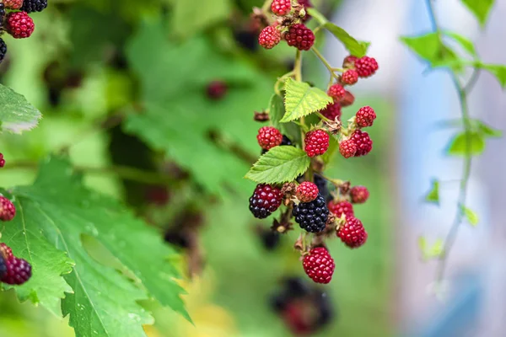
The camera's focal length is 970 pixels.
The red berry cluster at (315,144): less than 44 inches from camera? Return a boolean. true
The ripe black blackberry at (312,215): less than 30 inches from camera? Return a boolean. true
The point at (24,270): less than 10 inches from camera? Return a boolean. false
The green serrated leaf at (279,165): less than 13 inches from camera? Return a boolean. false
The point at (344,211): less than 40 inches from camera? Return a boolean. true
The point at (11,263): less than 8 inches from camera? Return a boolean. false
